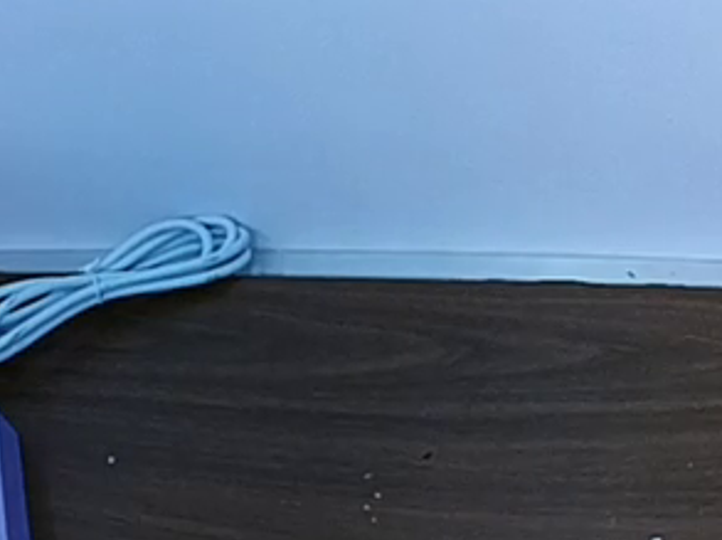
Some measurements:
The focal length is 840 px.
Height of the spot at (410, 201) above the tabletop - 0.030 m
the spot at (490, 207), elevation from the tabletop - 0.026 m
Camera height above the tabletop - 0.360 m
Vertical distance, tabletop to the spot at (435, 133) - 0.079 m
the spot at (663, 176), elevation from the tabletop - 0.054 m
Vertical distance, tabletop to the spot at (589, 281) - 0.000 m
